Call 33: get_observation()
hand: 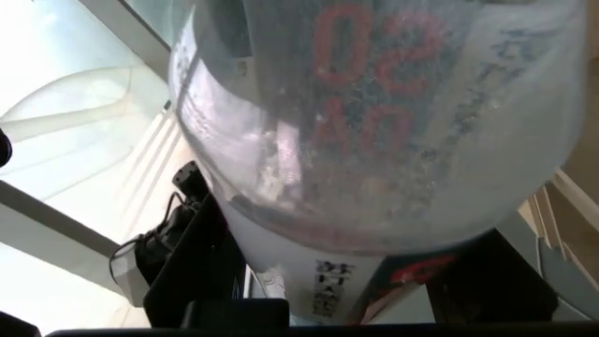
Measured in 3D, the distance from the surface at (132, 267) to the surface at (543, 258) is 44.8 inches.
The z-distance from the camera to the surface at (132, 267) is 23.1 inches.
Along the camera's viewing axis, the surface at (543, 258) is 37.0 inches out.
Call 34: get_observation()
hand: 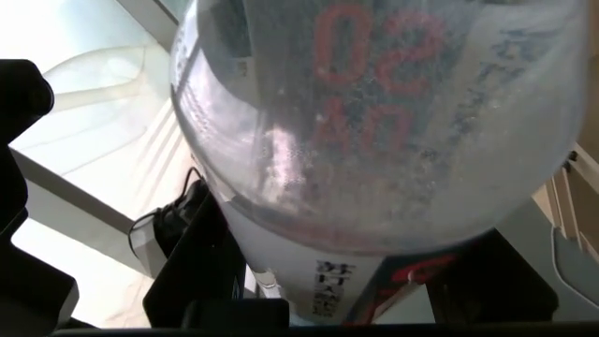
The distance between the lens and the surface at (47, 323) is 7.5 inches.
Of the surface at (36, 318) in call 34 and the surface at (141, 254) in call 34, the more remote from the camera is the surface at (141, 254) in call 34.
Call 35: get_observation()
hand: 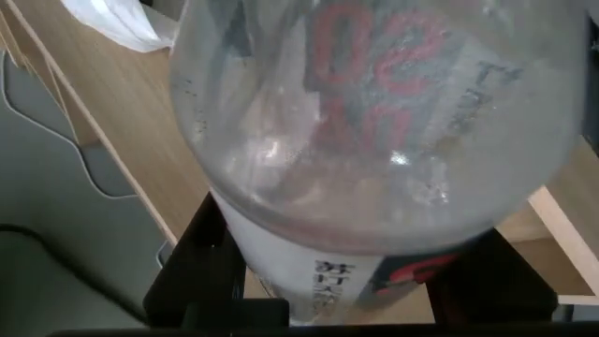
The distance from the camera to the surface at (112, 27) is 16.2 inches.
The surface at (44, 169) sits 35.9 inches from the camera.
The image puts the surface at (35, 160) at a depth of 35.7 inches.
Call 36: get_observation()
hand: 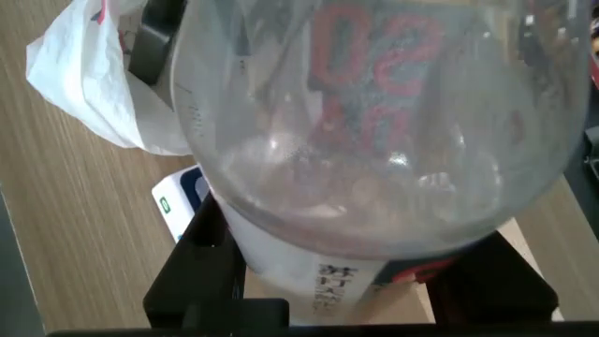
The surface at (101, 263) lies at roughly 11.1 inches from the camera.
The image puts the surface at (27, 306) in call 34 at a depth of 7.3 inches.
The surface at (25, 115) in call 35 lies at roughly 34.7 inches from the camera.
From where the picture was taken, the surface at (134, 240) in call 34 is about 24.5 inches away.
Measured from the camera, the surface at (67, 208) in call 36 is 11.0 inches away.
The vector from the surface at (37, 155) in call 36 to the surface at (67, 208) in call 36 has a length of 2.2 inches.
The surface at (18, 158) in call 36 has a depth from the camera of 10.6 inches.
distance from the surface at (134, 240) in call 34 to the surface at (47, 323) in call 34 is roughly 18.5 inches
